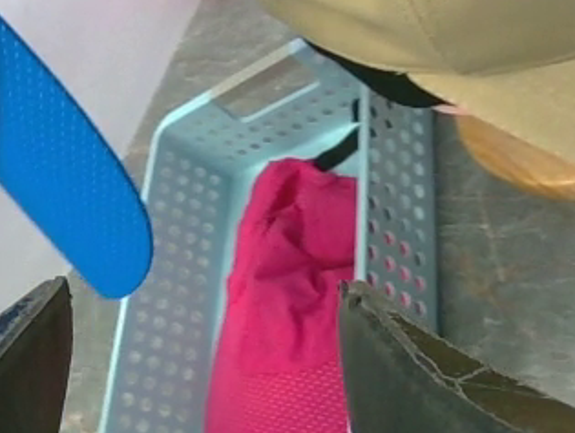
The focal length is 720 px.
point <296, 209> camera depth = 473 millimeters
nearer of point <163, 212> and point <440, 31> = Point <440, 31>
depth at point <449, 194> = 445 millimeters
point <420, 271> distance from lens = 409 millimeters
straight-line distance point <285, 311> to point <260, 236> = 70 millimeters
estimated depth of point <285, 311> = 425 millimeters
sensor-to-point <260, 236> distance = 478 millimeters
